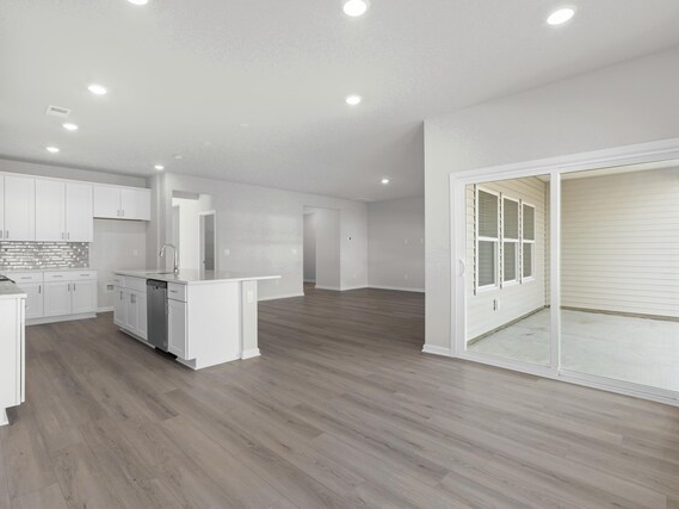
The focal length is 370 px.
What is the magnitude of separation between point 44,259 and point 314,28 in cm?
615

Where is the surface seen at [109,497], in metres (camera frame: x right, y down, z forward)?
(-1.08, 1.14, 1.69)

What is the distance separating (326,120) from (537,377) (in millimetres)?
3398

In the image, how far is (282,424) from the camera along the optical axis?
244cm

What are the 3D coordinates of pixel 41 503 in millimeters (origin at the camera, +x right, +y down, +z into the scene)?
(-1372, 1146, 1646)

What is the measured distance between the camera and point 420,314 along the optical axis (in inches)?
261

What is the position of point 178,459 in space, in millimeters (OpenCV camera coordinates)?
(-899, 1142, 2020)

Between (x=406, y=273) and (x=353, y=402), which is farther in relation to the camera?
(x=406, y=273)

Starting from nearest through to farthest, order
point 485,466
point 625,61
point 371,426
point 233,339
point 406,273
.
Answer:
1. point 485,466
2. point 371,426
3. point 625,61
4. point 233,339
5. point 406,273

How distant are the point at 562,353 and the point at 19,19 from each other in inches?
190

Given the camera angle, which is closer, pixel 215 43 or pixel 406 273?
pixel 215 43

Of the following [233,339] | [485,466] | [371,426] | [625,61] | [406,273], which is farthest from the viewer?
[406,273]

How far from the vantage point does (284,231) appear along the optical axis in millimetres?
8896

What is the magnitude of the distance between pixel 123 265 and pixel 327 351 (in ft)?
16.2

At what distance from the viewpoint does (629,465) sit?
6.62 ft

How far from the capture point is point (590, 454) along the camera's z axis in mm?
2111

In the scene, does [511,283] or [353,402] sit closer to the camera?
[353,402]

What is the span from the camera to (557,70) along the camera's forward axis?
10.2 ft

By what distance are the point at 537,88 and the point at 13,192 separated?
7019mm

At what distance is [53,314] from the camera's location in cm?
561

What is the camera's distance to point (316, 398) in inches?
113

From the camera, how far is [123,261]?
697 centimetres

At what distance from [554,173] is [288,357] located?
3.14 m
